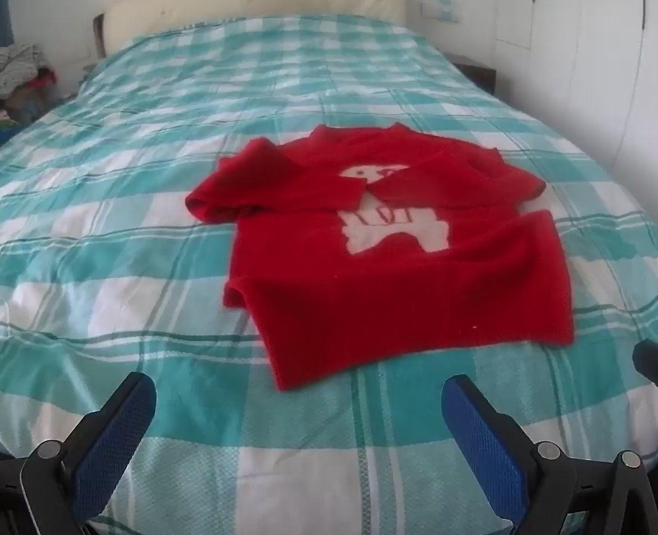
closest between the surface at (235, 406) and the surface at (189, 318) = The surface at (235, 406).
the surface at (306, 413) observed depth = 218 mm.
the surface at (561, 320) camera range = 263 mm.
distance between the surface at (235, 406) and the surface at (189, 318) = 104 mm.
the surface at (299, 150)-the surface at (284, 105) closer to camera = The surface at (299, 150).
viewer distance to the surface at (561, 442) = 201 mm.
